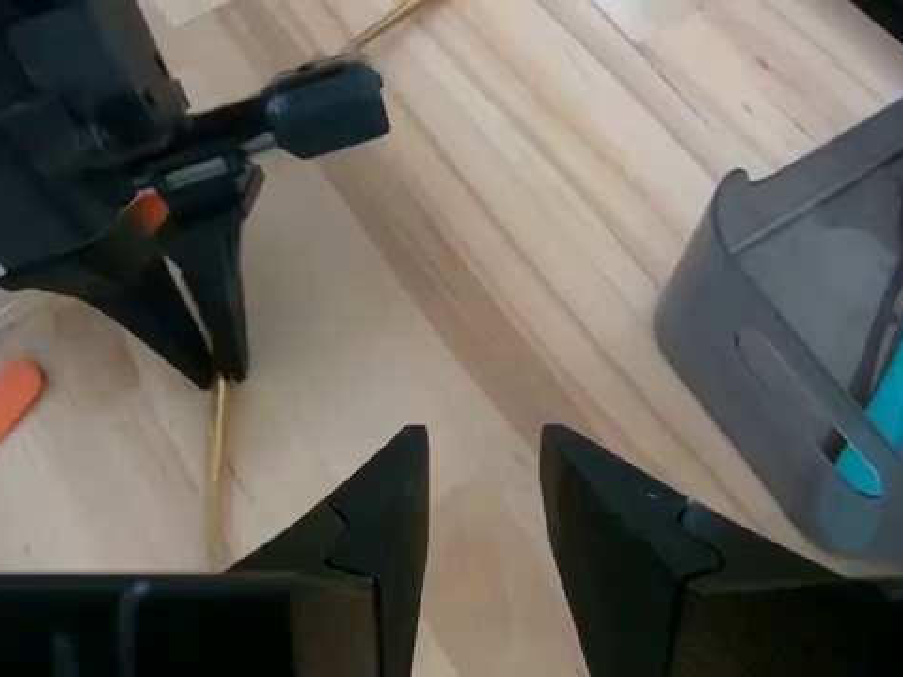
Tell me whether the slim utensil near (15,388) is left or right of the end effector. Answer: left
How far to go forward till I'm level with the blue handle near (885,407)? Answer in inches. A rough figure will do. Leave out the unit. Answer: 4
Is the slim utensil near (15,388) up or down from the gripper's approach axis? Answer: down
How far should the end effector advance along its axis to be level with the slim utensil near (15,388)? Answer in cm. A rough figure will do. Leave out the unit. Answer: 13
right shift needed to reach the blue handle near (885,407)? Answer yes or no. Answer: yes
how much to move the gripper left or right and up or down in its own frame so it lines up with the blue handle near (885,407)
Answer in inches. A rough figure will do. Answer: right 6 and down 2
